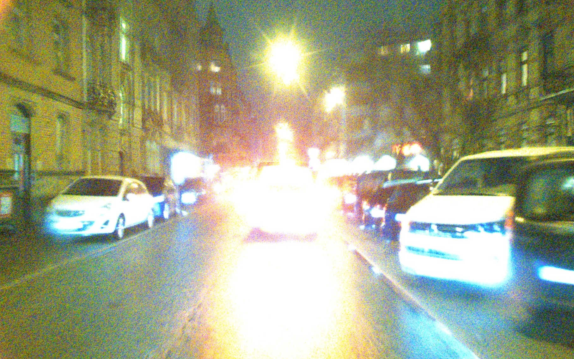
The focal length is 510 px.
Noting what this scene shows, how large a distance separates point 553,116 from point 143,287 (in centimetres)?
2115

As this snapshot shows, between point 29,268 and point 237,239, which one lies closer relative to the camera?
point 29,268

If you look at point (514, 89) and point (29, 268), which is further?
point (514, 89)

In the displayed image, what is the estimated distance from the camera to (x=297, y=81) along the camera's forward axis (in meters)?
37.2

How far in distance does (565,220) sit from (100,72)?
22.2m

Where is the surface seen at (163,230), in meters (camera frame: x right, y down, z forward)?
(-3.52, 1.38, 14.55)

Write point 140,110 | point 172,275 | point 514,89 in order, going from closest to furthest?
point 172,275
point 514,89
point 140,110

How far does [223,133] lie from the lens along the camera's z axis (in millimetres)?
72788

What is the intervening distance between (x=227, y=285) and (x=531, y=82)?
21998mm

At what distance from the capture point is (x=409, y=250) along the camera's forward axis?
23.8 ft

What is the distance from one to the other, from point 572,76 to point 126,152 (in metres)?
21.2

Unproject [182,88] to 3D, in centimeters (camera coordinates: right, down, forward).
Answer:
(-784, -650, 3825)

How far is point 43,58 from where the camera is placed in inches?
672

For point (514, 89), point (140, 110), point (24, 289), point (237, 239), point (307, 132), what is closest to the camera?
point (24, 289)

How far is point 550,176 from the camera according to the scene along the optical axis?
5.06 metres

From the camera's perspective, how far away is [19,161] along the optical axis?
632 inches

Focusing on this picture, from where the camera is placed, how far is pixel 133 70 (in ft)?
90.3

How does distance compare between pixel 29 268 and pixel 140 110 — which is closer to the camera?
pixel 29 268

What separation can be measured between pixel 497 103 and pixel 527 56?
3933mm

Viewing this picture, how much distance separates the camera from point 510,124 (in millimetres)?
26847

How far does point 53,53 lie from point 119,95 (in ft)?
21.9

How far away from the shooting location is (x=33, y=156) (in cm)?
1677

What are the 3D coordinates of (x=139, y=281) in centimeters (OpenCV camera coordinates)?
(-217, 143, 754)
